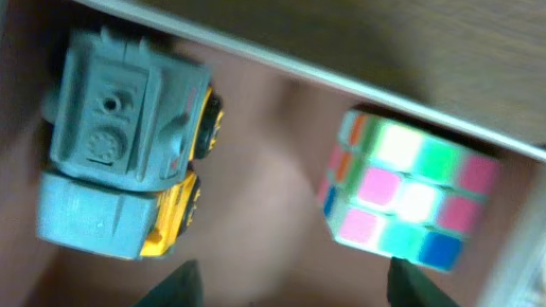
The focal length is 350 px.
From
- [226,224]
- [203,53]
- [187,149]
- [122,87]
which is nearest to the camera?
[122,87]

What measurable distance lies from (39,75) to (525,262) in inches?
7.50

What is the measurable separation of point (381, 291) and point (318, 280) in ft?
0.14

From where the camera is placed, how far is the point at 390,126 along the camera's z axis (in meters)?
0.14

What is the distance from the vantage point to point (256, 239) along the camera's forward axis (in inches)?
8.15

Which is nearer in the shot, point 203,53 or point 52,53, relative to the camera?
point 52,53

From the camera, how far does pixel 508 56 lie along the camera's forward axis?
19.2cm

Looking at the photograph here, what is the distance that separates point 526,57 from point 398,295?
184mm

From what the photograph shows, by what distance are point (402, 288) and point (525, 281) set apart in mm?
75

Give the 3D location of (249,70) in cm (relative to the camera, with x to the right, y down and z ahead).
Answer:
(-1.2, -4.5, 18.5)

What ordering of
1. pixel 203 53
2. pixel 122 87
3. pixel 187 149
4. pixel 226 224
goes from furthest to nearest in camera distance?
1. pixel 226 224
2. pixel 203 53
3. pixel 187 149
4. pixel 122 87

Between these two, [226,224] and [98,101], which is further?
[226,224]

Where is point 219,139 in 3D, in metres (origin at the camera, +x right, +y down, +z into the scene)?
(-0.029, -0.008, 0.193)

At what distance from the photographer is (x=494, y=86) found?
0.642ft

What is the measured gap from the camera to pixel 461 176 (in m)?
0.14

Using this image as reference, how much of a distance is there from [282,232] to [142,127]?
0.11 meters

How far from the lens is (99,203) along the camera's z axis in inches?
5.00

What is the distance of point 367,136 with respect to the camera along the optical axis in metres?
0.14

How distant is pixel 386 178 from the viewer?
0.467 ft

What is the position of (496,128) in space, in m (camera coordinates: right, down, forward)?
(0.135, -0.015, 0.201)

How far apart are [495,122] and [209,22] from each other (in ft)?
0.58

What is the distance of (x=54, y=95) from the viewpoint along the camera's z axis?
0.405ft

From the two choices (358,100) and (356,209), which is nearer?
(356,209)
